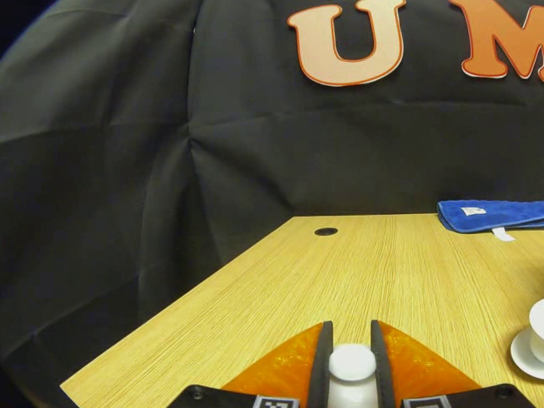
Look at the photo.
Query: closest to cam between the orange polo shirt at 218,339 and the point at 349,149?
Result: not in frame
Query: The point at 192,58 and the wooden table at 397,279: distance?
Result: about 88.0 cm
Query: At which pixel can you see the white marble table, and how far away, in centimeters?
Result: not visible
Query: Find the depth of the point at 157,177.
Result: about 66.1 cm
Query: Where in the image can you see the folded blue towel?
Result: 510,215
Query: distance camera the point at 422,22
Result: about 46.8 cm
